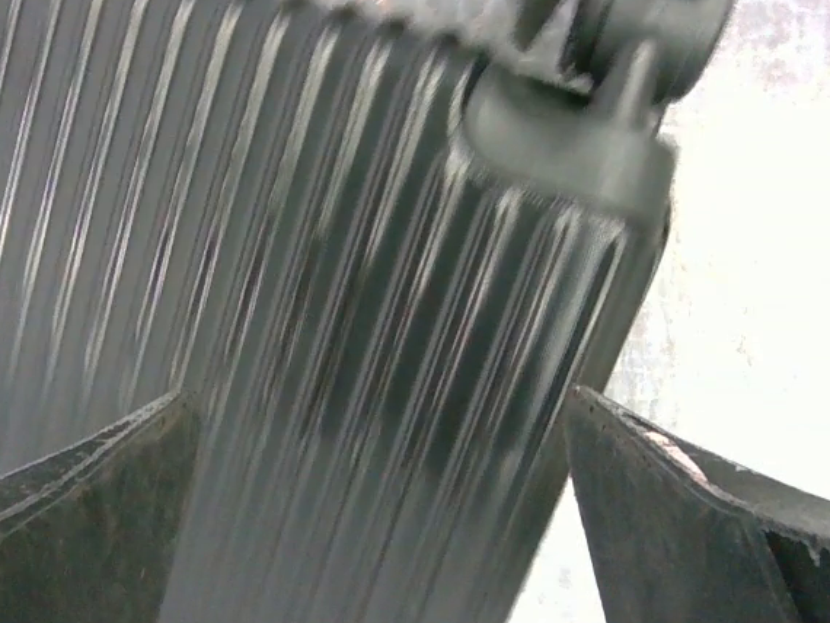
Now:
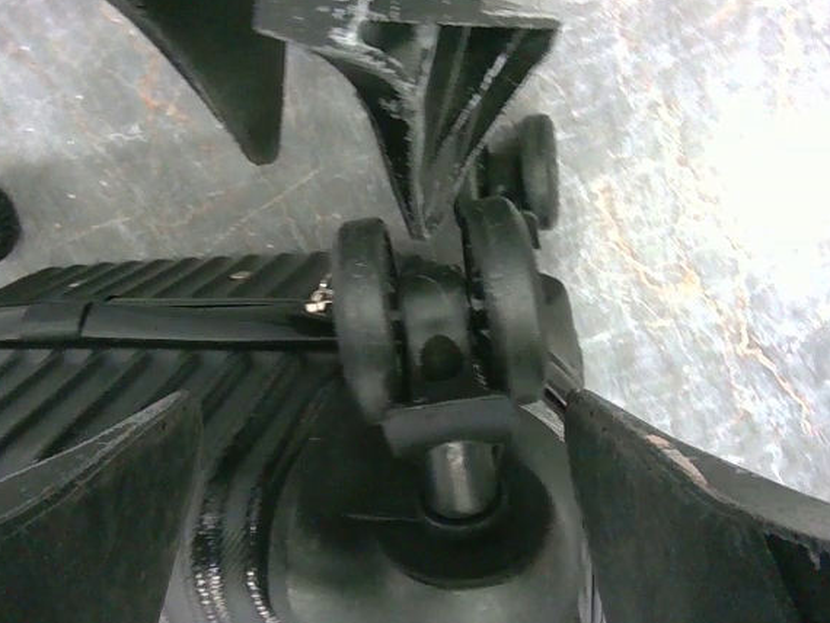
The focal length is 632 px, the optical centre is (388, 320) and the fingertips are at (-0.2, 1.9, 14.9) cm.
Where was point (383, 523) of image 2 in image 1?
[567, 92]
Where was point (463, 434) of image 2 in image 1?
[657, 32]
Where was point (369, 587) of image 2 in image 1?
[547, 112]
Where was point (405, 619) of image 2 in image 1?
[567, 138]
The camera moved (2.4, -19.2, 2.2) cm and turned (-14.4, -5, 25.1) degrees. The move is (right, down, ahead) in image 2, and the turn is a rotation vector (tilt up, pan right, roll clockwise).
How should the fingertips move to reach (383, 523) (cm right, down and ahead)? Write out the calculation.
In image 1: (567, 92)
Lens distortion: small
Corrected for the turn = (567, 92) rotated by (14.4, 5, -25.1) degrees = (485, -196)
Disparity in y = -196 - 523 = -719 px
Pixels from centre = -196 - 320 = -516 px
Depth = (focal length * move down - pixels from centre * move ahead) / disparity = (632 * (-19.2) - (-516) * 2.2) / (-719) = (-12134.4 - (-1135.2)) / (-719) = -10999.2 / (-719) = 15.3 cm
Right of the camera = (x - centre x) * depth / focal length = (383 - 388) * 15.3 / 632 = -0.1 cm
Down from the camera = (y - centre y) * depth / focal length = (523 - 320) * 15.3 / 632 = 4.9 cm
From the fingertips = (right, down, depth) - fingertips = (-0.1, 4.9, 15.3) - (-0.2, 1.9, 14.9) = (0.1, 3.0, 0.4) cm
If I closed now, would that point be between the fingertips? no
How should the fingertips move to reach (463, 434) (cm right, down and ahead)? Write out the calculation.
In image 1: (657, 32)
Lens distortion: small
Corrected for the turn = (657, 32) rotated by (14.4, 5, -25.1) degrees = (559, -332)
Disparity in y = -332 - 434 = -766 px
Pixels from centre = -332 - 320 = -652 px
Depth = (focal length * move down - pixels from centre * move ahead) / disparity = (632 * (-19.2) - (-652) * 2.2) / (-766) = (-12134.4 - (-1434.4)) / (-766) = -10700 / (-766) = 14.0 cm
Right of the camera = (x - centre x) * depth / focal length = (463 - 388) * 14.0 / 632 = 1.7 cm
Down from the camera = (y - centre y) * depth / focal length = (434 - 320) * 14.0 / 632 = 2.5 cm
From the fingertips = (right, down, depth) - fingertips = (1.7, 2.5, 14.0) - (-0.2, 1.9, 14.9) = (1.9, 0.6, -0.9) cm
If I closed now, would that point be between the fingertips? yes
